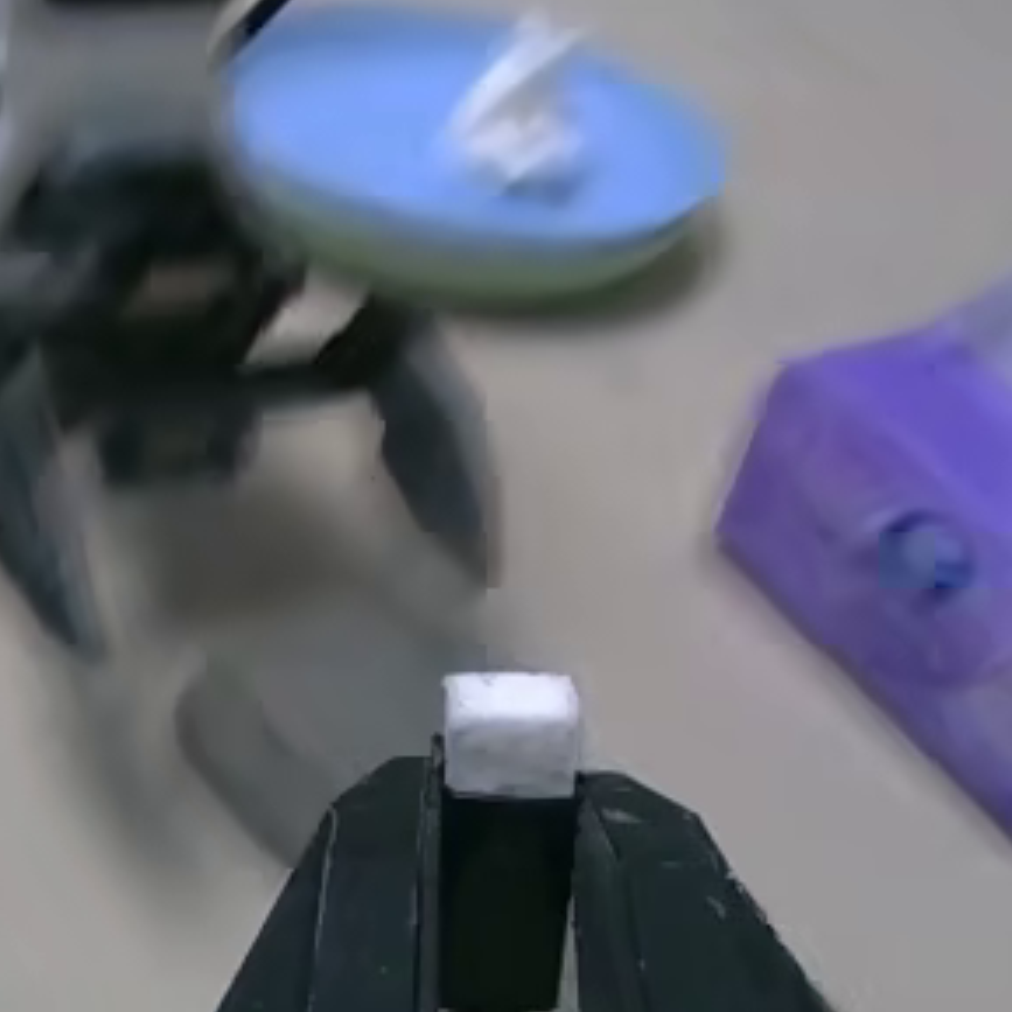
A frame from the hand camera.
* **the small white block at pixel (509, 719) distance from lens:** 5 inches.
